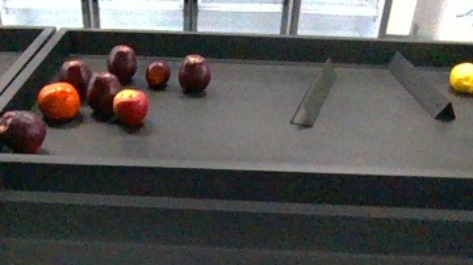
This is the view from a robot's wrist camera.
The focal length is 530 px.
Question: width of the apple at (132, 101)?
[A] 46 millimeters
[B] 71 millimeters
Answer: B

